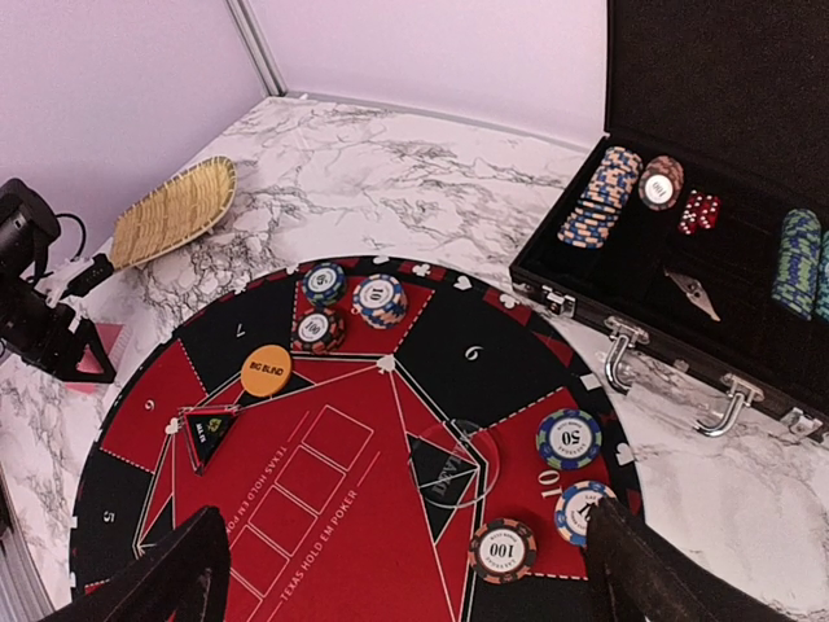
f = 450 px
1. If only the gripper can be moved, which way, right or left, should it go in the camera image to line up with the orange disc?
left
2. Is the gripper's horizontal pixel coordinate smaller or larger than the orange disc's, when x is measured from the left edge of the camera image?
larger
